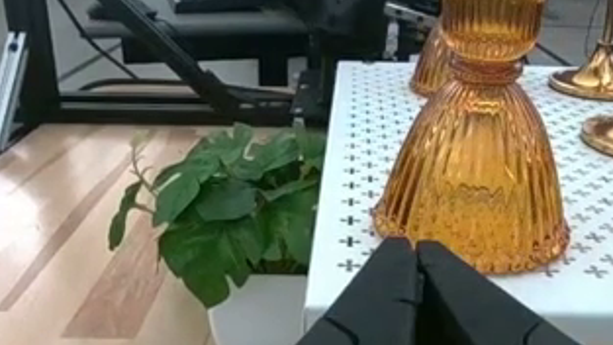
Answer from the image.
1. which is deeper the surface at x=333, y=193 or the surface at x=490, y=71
The surface at x=333, y=193
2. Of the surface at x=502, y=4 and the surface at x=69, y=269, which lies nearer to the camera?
The surface at x=502, y=4
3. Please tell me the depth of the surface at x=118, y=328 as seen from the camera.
Approx. 402mm
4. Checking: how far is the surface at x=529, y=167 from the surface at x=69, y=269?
Approx. 364mm
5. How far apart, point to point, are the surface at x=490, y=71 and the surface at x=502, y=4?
Approx. 21mm
